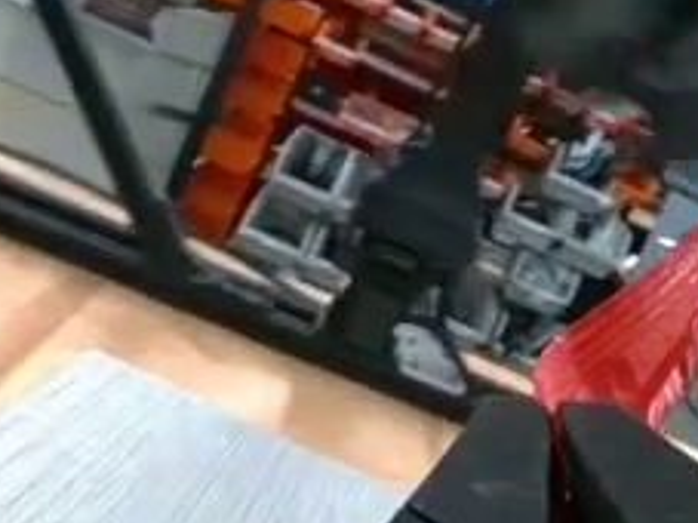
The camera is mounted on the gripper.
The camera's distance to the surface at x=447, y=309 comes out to 28.3 in.
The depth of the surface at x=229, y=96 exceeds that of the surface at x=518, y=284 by 14.9 in.
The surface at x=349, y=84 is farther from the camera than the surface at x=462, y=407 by 63.6 in.
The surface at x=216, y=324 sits 27.5 in from the camera.
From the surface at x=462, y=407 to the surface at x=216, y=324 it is 7.1 in.
